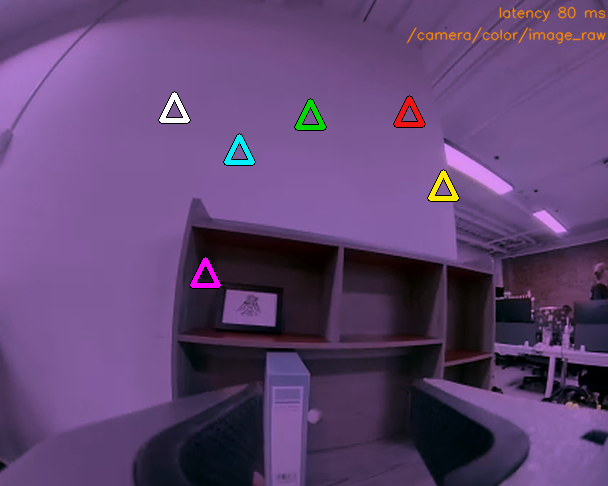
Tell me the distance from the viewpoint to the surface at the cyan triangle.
24.0 inches
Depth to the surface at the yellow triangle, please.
30.4 inches
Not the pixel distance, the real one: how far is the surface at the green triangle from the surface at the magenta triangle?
23.5 inches
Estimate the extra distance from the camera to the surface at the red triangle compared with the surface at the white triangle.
9.4 inches
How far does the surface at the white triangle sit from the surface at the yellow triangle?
39.7 inches
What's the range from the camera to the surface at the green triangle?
27.5 inches
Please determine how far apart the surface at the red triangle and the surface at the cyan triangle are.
29.9 inches
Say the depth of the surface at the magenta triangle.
19.5 inches
